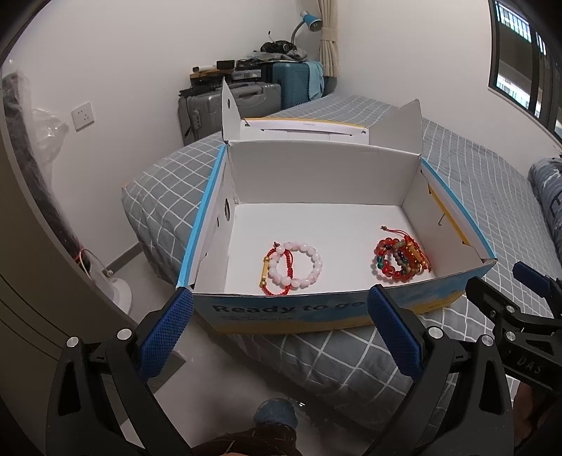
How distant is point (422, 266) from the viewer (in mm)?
273

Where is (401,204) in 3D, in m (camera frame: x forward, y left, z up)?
(0.390, -0.244, 0.047)

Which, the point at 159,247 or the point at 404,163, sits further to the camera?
the point at 159,247

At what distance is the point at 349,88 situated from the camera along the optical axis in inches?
44.96

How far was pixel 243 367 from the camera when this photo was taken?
634 millimetres

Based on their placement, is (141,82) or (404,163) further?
(141,82)

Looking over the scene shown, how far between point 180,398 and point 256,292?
665 millimetres

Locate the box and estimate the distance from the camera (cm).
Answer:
(415,304), 18.9 cm

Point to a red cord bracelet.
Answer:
[278, 272]

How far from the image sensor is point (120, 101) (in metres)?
0.554

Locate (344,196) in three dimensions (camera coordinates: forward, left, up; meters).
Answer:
(0.374, -0.115, 0.057)

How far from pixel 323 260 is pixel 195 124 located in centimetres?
76.8

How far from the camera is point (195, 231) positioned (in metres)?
0.178

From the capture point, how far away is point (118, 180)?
0.717 m

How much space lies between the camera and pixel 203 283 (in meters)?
0.184

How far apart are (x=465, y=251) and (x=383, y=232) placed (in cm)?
14.8

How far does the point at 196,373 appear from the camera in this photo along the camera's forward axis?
0.604 metres

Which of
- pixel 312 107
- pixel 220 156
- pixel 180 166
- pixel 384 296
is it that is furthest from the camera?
pixel 312 107

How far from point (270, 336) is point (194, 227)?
0.543ft
